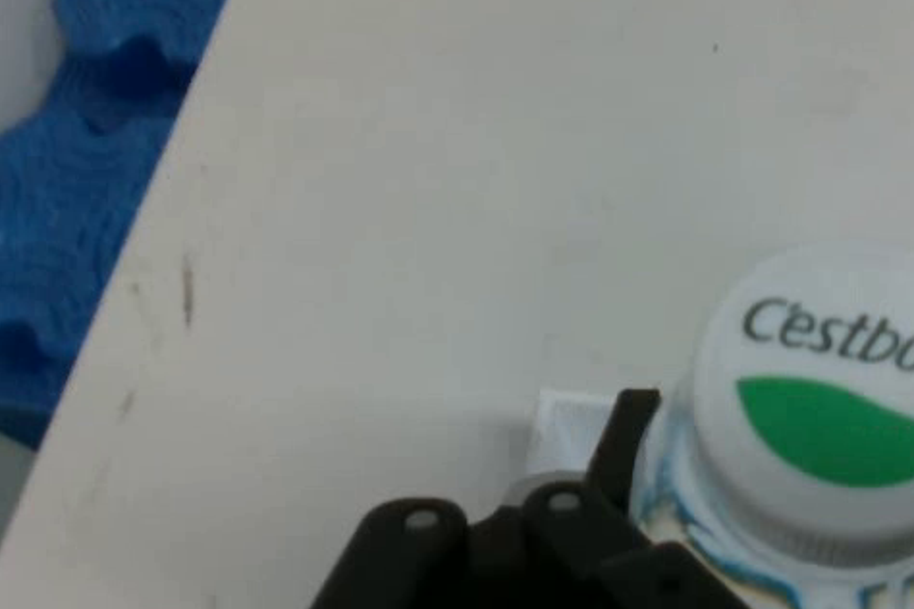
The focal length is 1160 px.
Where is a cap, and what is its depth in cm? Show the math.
Pixel: (857, 380)
Opposite edges: (842, 243), (865, 564)
Apparent span = sqrt((865 - 842)^2 + (564 - 243)^2) = 322 px
True span ≈ 4.0 cm
Distance = focal length * true span / apparent span = 1160 * 4.0 / 322 = 14.4 cm
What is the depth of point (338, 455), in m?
0.404
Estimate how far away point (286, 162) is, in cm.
45.9
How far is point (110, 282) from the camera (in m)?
0.446
